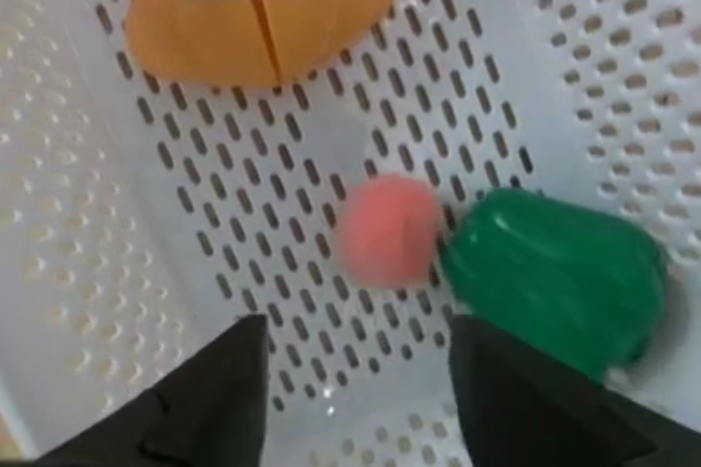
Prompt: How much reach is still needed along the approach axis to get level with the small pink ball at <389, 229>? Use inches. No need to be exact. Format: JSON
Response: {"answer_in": 2}

